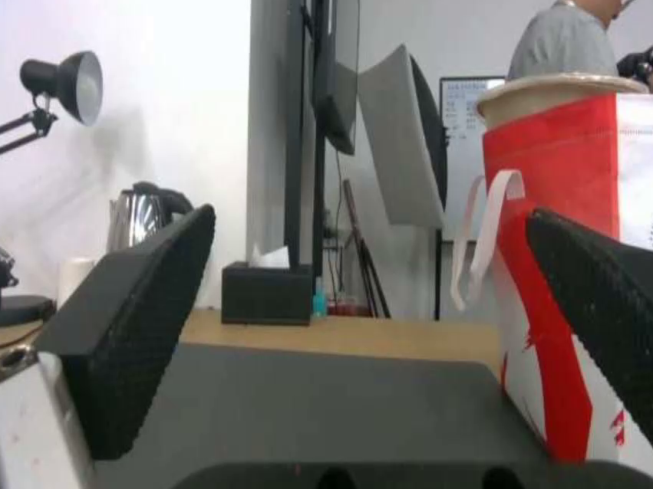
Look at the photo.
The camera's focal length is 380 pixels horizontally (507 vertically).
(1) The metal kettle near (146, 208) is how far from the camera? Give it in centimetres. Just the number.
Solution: 85.9
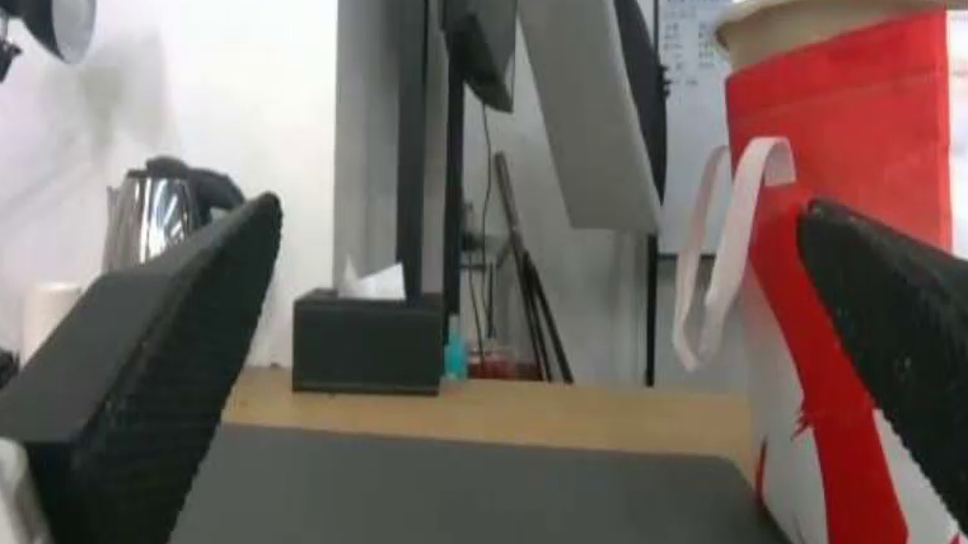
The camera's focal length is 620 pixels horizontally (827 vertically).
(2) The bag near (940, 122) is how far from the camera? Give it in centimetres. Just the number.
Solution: 31.8
